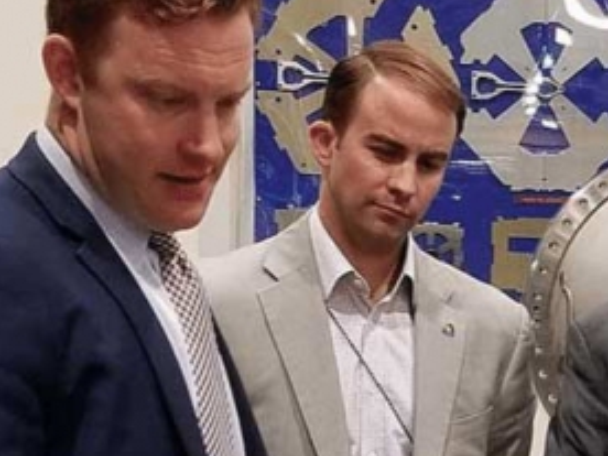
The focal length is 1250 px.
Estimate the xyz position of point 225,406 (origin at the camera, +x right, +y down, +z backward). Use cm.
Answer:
(-7, 16, -117)

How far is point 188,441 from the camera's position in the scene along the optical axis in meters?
1.03

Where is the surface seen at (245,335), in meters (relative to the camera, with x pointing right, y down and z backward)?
(-0.07, 0.14, -1.62)

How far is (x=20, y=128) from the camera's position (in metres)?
2.75

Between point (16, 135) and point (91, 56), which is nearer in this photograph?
point (91, 56)

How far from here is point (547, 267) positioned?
6.86ft

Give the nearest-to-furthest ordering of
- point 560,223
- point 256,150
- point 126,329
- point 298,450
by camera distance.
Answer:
point 126,329, point 298,450, point 560,223, point 256,150

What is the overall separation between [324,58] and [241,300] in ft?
4.00

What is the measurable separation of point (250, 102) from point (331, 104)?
3.43 ft

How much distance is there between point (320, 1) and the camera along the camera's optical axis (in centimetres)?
275

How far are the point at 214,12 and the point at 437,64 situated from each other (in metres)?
0.70

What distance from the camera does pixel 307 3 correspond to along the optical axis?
2.75m

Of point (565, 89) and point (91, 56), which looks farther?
point (565, 89)

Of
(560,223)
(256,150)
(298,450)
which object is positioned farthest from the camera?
(256,150)

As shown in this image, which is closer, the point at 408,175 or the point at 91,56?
the point at 91,56

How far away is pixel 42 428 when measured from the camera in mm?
973

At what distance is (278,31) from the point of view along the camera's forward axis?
2750 millimetres

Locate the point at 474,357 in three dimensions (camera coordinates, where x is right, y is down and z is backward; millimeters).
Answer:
(224, 172, -1644)

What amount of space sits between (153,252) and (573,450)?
0.68 m

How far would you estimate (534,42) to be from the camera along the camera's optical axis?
2.79 m

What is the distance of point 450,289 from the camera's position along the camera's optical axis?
5.53 ft

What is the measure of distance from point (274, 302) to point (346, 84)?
0.30 metres

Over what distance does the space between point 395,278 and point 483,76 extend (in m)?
1.22
